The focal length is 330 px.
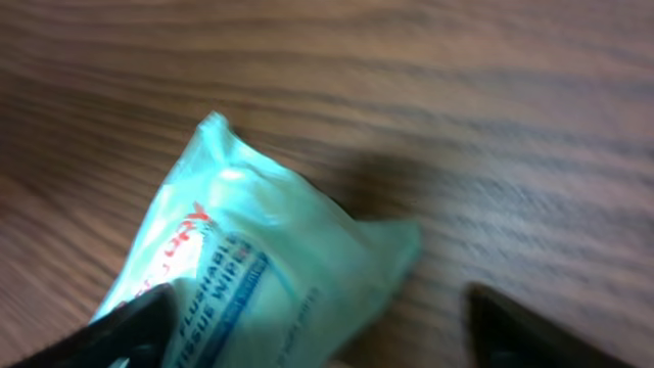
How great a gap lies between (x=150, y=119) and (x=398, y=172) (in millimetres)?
99

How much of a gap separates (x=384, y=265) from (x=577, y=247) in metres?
0.06

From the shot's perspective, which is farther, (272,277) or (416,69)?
(416,69)

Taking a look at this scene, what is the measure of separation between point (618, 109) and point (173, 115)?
0.15 metres

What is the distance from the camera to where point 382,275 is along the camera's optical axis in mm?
106

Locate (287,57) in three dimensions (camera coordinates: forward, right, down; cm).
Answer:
(12.4, -1.4, -4.7)

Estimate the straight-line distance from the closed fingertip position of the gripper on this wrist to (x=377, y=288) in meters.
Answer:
0.02

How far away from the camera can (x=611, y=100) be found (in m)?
0.10

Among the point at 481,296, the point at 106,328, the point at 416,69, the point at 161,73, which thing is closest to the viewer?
the point at 106,328

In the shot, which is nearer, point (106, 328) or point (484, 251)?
point (106, 328)

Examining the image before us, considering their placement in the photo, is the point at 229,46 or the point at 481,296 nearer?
the point at 481,296

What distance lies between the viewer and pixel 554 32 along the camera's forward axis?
10.6cm

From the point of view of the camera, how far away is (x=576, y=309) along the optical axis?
0.10 m

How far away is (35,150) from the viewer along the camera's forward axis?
5.63 inches

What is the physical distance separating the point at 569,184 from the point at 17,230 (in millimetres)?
209

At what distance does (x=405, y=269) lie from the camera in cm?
10.6

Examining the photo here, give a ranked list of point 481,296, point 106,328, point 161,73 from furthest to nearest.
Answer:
point 161,73 → point 481,296 → point 106,328

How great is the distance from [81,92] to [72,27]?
33mm

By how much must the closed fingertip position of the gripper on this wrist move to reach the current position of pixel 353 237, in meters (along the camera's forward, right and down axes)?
(0.012, 0.010, -0.017)

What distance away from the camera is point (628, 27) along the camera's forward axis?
101 mm

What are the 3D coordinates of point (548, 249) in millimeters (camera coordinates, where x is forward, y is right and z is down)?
(98, 67, 20)

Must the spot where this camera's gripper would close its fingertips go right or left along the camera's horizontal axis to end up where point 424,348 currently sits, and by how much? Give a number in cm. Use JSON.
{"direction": "right", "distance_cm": 3.1}

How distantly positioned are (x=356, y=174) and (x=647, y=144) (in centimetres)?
8.6

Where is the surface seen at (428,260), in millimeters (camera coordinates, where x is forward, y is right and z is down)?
(104, 33, 24)

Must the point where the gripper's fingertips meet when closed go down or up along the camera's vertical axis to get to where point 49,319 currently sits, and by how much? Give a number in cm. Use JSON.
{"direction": "down", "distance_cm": 1.9}

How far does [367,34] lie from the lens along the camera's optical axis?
119mm

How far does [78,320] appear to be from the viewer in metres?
0.13
